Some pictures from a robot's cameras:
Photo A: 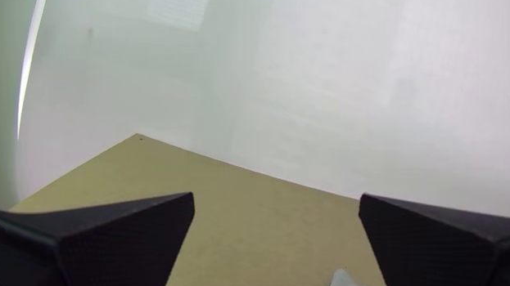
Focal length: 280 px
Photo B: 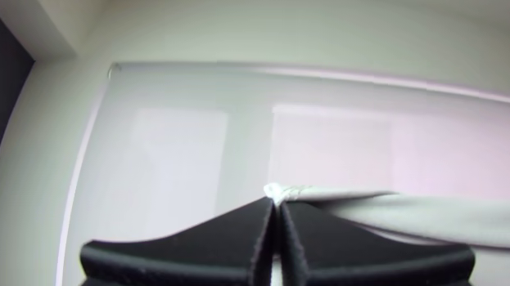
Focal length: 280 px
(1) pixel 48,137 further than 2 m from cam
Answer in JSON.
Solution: {"answer": false}
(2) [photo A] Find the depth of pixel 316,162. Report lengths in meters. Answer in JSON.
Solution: {"answer_m": 0.582}
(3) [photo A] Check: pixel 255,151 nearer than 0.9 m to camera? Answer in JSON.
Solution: {"answer": true}
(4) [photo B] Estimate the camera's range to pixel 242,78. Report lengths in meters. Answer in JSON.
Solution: {"answer_m": 0.828}
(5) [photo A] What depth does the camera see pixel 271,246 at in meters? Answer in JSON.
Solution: {"answer_m": 0.347}
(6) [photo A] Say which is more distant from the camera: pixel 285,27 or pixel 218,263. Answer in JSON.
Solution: {"answer": "pixel 285,27"}
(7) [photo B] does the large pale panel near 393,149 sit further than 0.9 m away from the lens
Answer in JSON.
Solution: {"answer": false}
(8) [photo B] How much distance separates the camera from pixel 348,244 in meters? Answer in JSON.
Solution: {"answer_m": 0.053}
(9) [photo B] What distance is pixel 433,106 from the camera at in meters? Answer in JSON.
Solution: {"answer_m": 0.728}
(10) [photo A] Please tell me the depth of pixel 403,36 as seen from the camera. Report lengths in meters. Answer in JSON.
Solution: {"answer_m": 0.512}
